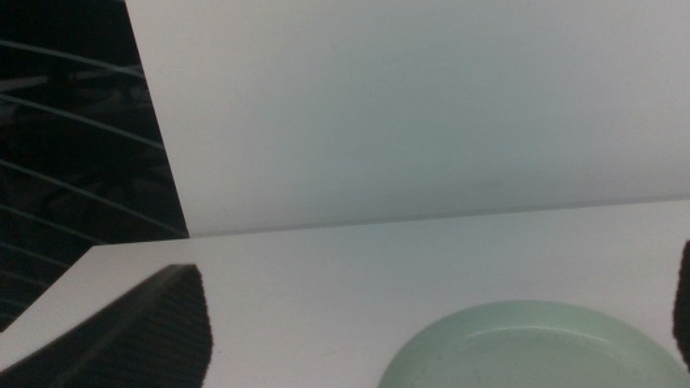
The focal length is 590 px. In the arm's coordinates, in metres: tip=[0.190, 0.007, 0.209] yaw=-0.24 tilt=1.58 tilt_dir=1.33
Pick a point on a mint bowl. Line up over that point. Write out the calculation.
Mint bowl: at (543, 342)
Going straight down, the gripper lands: below the image
Error right in the image ≈ 0.067 m
Error up in the image ≈ 0.230 m
Image right, in the arm's axes = (cos(yaw), sin(yaw)) = (cos(-0.24), sin(-0.24)) = (0.971, -0.238)
Image up, in the arm's axes = (-sin(yaw), cos(yaw)) = (0.238, 0.971)
Move = error right · image right + error up · image up = 0.067 · (0.971, -0.238) + 0.230 · (0.238, 0.971) = (0.120, 0.207) m
New position = tip + move = (0.190, 0.007) + (0.120, 0.207) = (0.310, 0.214) m
Distance to move = √(0.120² + 0.207²) = 0.239 m
Lined up before moving (within 0.02 m)? 0.239 ≥ 0.02, so no
